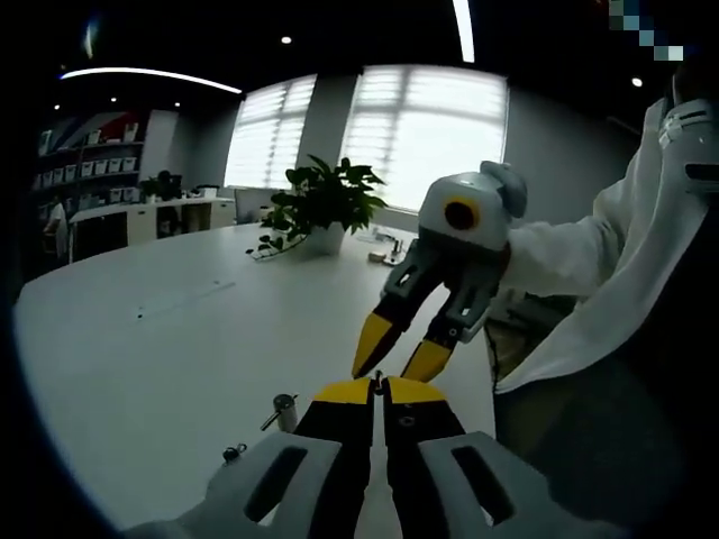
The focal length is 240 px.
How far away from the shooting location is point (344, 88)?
2260mm

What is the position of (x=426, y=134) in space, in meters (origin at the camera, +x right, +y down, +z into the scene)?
(0.546, -1.471, 2.153)

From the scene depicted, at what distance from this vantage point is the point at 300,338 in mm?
366

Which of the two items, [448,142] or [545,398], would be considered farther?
[448,142]

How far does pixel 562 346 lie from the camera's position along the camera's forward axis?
23.1cm

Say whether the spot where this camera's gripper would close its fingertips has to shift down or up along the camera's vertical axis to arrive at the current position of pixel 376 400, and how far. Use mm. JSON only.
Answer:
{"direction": "down", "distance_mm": 102}

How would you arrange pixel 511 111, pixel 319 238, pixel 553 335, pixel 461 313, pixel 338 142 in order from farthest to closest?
pixel 338 142 → pixel 511 111 → pixel 319 238 → pixel 553 335 → pixel 461 313

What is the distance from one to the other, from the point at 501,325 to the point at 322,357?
2418 mm

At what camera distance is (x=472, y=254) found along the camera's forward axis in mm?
182

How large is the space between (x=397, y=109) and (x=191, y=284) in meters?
2.632

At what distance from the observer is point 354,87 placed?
2.218 meters

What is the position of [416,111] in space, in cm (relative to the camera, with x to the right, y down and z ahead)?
(45.4, -176.0, 211.8)

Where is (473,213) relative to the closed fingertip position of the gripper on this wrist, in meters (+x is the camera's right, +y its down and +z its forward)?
(0.067, -0.101, 0.040)

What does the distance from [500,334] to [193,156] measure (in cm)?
618.3

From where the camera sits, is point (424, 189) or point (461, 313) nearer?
point (461, 313)

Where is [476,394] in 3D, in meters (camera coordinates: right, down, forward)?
(0.152, 0.180, 0.297)

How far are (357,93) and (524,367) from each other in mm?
3075

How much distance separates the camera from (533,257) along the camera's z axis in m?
0.217

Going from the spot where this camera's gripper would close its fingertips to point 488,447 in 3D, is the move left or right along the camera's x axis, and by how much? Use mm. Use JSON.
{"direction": "right", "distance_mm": 29}

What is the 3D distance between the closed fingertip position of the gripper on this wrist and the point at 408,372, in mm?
33

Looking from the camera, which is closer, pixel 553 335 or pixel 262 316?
pixel 553 335

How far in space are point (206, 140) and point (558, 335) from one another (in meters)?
5.566

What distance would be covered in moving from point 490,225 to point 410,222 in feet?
7.574

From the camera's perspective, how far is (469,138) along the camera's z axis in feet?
6.611

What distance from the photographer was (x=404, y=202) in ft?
7.921

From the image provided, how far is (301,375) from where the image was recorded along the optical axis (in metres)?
0.287

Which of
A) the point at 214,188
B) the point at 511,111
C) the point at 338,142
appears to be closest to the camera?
the point at 511,111
